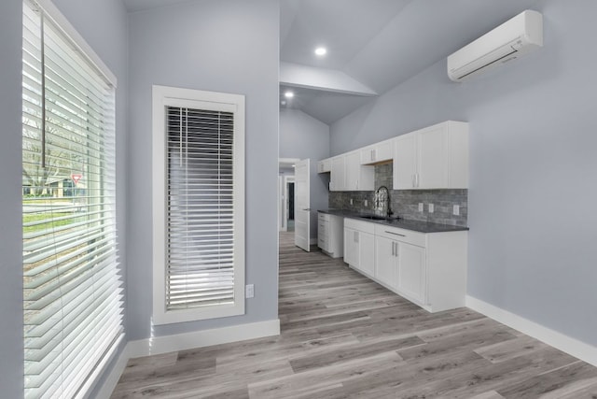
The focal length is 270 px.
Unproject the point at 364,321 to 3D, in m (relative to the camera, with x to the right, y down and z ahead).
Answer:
(0.68, 1.26, 2.77)

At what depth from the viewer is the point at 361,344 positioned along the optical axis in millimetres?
2354

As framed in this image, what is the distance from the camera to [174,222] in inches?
87.6

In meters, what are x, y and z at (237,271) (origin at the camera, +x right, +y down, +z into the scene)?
(-0.53, 0.63, 2.35)

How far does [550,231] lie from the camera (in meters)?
2.35

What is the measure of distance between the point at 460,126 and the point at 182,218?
10.2 feet

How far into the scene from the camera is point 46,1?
1.07 metres

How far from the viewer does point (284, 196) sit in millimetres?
9641

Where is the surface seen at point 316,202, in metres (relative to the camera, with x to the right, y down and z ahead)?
(0.46, 0.07, 6.80)

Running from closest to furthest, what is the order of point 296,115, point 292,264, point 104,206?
point 104,206, point 292,264, point 296,115

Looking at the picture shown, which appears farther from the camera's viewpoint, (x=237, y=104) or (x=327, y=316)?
(x=327, y=316)

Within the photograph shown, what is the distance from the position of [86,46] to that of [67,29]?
198 mm

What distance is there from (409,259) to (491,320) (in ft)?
3.14

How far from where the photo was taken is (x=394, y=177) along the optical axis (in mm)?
3934

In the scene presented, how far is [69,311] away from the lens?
4.16 feet

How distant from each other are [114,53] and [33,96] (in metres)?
1.04

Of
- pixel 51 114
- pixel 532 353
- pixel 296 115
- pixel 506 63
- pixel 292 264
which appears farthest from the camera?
pixel 296 115

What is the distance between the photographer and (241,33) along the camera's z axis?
2.35 m

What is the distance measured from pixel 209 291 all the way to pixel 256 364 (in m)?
0.69

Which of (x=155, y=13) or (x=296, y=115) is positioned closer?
(x=155, y=13)

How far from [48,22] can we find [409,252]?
11.3 ft

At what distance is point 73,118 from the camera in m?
1.38

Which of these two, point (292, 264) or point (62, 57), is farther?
point (292, 264)
